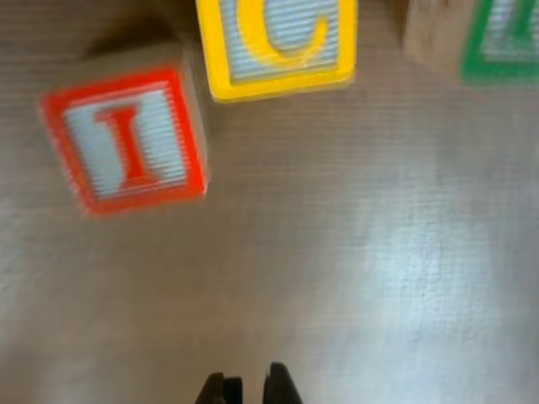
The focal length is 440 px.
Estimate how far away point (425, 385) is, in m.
0.199
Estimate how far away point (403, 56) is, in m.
0.116
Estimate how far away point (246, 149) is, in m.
0.129
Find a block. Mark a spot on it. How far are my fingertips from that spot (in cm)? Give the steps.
Where the fingertips would meet: at (231, 395), depth ≈ 9.5 cm
Block: at (278, 42), depth ≈ 8.5 cm
Ahead = object depth − fingertip depth = 8.5 − 9.5 = -1.0 cm
Right of the fingertips ≈ 0.9 cm
Down from the fingertips ≈ -7.3 cm
Straight-line distance = √(ahead² + right² + down²) = √((-1.0)² + 0.9² + (-7.3)²) = 7.4 cm
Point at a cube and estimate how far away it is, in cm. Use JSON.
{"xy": [490, 40], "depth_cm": 8.7}
